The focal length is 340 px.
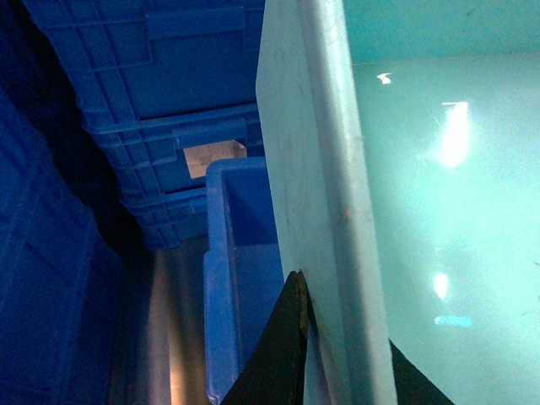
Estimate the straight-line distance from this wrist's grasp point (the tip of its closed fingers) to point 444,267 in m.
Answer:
0.09

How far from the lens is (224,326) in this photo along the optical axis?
254mm

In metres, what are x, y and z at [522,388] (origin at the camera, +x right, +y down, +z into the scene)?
(0.108, 0.079, 0.151)

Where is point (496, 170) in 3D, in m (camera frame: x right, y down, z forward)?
(0.110, -0.020, 0.171)

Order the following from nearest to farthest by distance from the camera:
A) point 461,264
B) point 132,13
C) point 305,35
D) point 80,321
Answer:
point 305,35 < point 461,264 < point 132,13 < point 80,321

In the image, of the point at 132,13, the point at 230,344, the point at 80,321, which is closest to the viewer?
the point at 230,344

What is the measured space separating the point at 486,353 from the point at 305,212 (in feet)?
0.42

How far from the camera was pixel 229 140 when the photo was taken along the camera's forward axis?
482mm

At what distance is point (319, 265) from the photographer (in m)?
0.07

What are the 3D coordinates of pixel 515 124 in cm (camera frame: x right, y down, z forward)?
(12.3, -4.5, 17.6)

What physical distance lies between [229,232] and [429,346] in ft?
0.75

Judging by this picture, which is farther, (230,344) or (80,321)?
(80,321)

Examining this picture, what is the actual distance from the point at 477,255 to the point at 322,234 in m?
0.13

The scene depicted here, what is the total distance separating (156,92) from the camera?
0.40 metres

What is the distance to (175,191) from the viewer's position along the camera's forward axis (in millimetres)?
539

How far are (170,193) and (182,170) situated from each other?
0.173ft

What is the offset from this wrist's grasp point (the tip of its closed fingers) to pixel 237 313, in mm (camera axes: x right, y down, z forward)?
(-43, 64, 184)

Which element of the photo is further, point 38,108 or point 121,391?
point 121,391

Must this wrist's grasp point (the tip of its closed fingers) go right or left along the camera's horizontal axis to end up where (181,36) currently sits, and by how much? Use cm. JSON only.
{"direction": "left", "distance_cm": 11.0}

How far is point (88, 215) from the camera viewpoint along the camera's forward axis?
50.8 cm

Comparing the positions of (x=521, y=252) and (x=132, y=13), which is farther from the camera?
(x=132, y=13)

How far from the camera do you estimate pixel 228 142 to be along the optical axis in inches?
19.06

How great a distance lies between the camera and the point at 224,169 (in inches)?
14.26

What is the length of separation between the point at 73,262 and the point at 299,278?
46.7 centimetres

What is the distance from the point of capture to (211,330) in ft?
0.83

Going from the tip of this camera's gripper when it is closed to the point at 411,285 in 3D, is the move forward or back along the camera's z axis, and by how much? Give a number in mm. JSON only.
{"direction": "forward", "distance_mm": 54}

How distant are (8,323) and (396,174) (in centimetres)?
37.3
